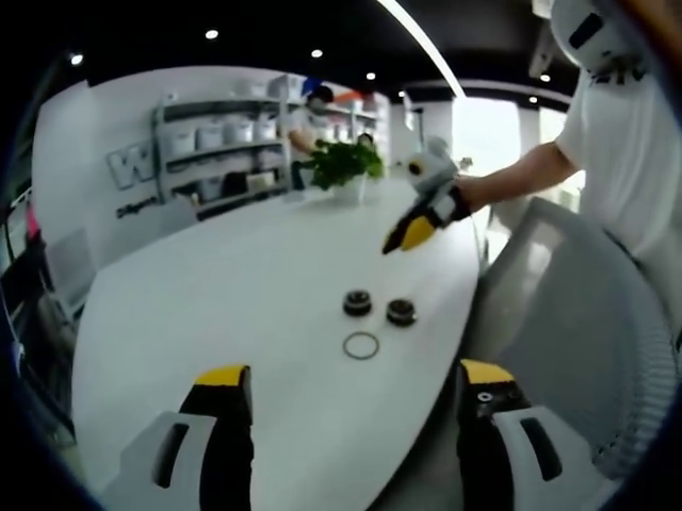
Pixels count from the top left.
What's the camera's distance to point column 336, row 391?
About 20.9 centimeters.
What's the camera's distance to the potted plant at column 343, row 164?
About 88.4 centimeters.
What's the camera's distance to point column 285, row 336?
About 28.6 centimeters.
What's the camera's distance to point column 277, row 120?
About 245.6 centimeters.
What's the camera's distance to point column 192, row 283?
About 42.1 centimeters.
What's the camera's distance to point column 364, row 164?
About 87.9 centimeters.
